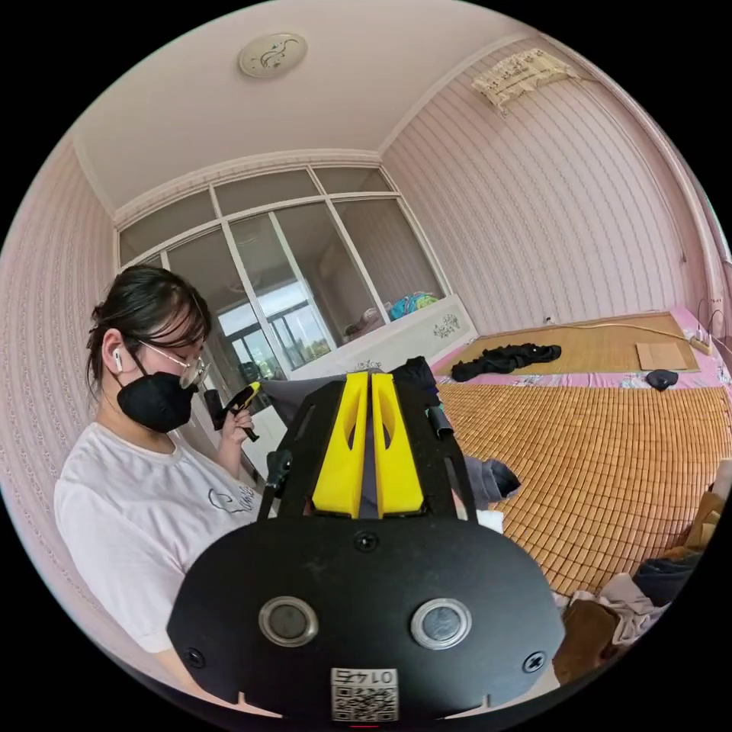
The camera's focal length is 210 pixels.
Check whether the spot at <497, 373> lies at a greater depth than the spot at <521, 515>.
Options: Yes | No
Yes
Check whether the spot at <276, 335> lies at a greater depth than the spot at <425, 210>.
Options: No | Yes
No
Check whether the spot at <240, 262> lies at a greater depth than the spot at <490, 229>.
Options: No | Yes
No
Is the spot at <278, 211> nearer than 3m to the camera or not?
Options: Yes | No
Yes
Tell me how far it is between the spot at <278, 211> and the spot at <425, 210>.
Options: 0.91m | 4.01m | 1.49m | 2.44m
1.49m
